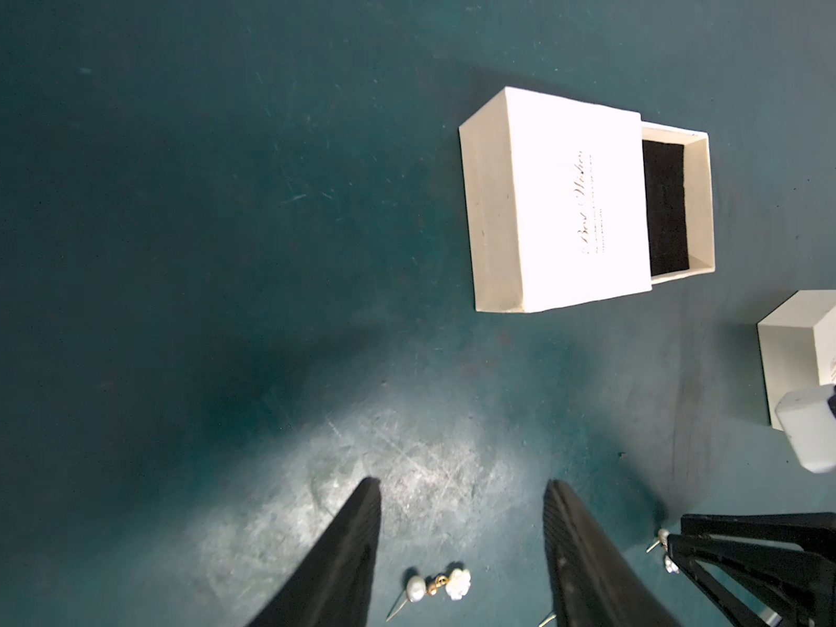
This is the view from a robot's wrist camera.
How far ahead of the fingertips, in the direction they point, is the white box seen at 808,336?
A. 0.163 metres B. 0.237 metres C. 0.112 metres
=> A
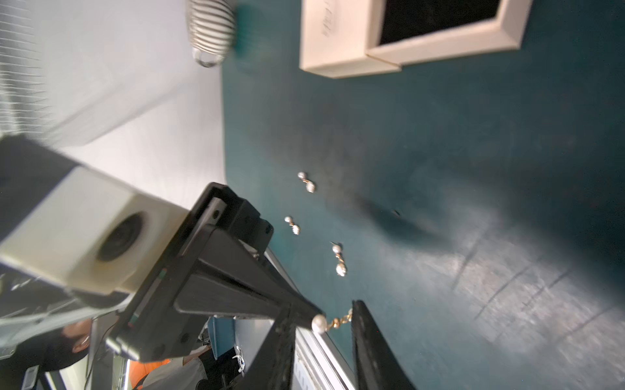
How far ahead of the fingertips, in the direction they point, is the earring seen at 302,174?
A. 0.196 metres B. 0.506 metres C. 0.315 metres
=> A
